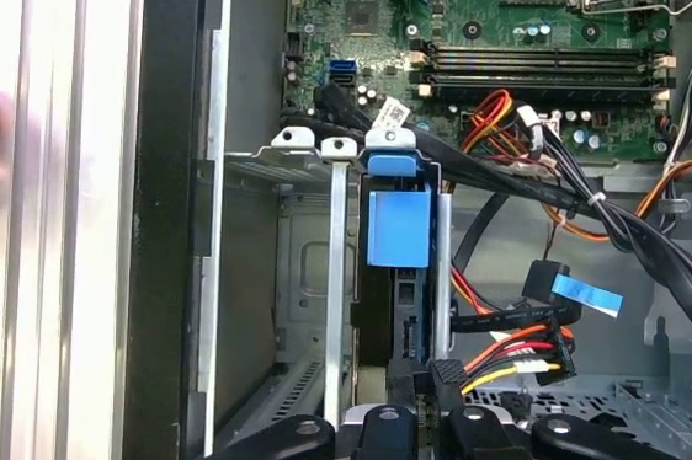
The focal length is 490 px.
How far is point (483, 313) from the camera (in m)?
0.221
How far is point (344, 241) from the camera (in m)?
0.173
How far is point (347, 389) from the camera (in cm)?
17.2
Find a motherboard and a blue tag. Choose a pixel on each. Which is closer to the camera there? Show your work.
Motherboard: pixel (434, 1), depth: about 31.4 cm
Blue tag: pixel (597, 299), depth: about 17.3 cm
Compare the depths: 17.3 < 31.4
Closer to the camera: blue tag
